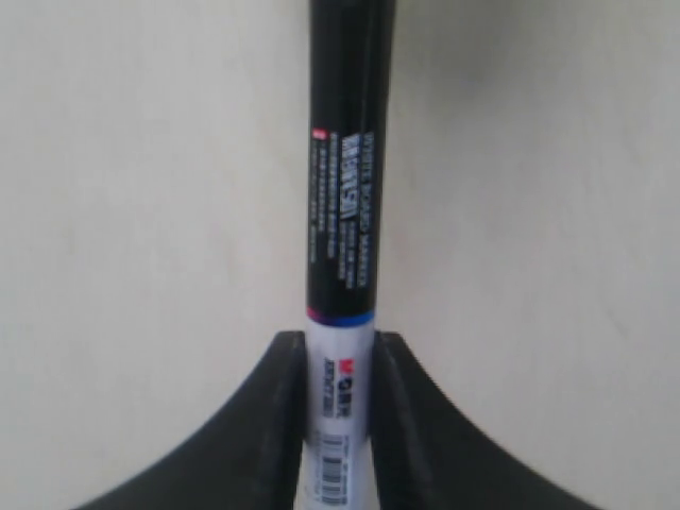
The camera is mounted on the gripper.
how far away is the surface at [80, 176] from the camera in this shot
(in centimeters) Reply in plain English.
The camera sees the surface at [80, 176] at a depth of 16.8 cm.
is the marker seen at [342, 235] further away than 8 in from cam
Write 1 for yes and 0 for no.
0
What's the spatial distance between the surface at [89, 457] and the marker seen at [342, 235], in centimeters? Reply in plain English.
The distance separating the surface at [89, 457] and the marker seen at [342, 235] is roughly 15.9 cm.
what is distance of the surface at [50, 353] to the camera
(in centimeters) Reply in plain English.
Relative to the camera, the surface at [50, 353] sits at a depth of 18.6 cm.
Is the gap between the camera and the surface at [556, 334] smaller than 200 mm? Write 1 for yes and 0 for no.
1
